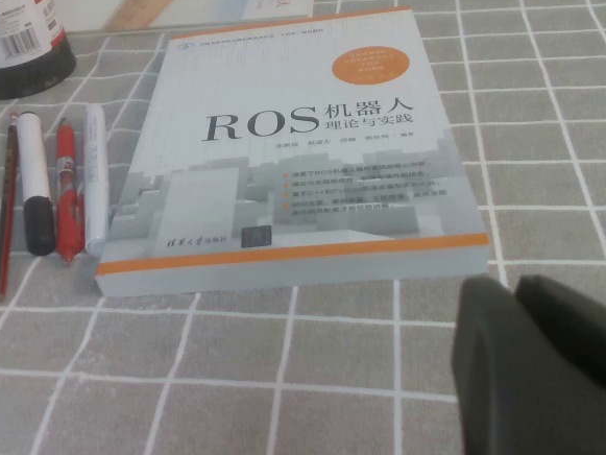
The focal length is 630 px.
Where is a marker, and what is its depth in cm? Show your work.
Location: (39, 215)
Endpoints: (22, 184), (48, 182)
Size in the image = sqrt((48 - 22)^2 + (184 - 182)^2) = 26 px
Real size ≈ 1.5 cm
Distance = focal length * real size / size in the image = 630 * 1.5 / 26 = 36.3 cm
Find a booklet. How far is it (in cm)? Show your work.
Location: (296, 162)
Endpoints: (133, 161), (452, 139)
Size in the image = sqrt((452 - 133)^2 + (161 - 139)^2) = 320 px
Real size ≈ 18.5 cm
Distance = focal length * real size / size in the image = 630 * 18.5 / 320 = 36.4 cm
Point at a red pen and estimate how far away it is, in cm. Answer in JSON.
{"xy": [69, 217], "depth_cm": 35.6}
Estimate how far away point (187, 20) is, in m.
0.555
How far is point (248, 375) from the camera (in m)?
0.271
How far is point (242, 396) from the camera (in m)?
0.263
